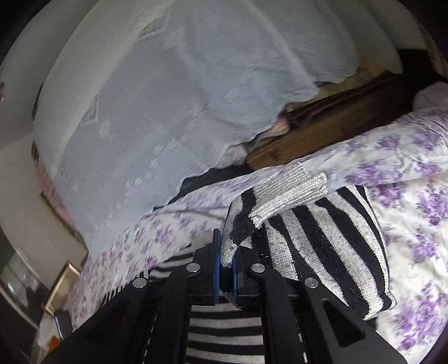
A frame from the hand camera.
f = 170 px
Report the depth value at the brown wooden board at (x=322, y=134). around 44.9 cm
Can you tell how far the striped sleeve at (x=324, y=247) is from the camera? around 12.9 cm
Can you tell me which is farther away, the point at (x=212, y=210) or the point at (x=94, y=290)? the point at (x=94, y=290)
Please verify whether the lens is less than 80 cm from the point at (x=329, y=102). yes
